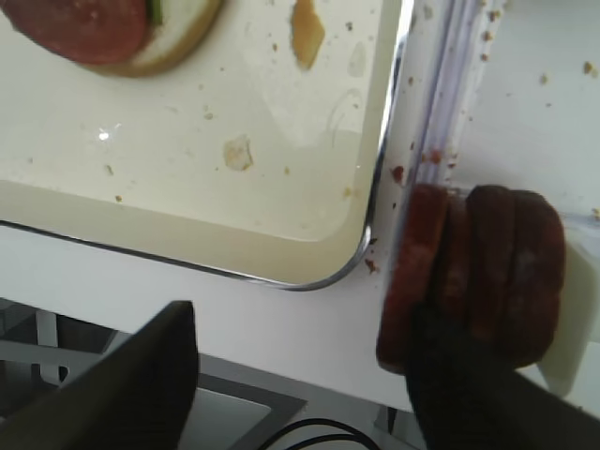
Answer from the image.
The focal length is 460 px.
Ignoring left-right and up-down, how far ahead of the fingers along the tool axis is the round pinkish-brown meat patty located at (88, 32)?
2.7 in
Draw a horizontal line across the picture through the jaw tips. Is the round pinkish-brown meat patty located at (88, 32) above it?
Yes
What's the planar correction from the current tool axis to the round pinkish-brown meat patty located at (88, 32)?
Left by 2.8 in, up by 2.9 in
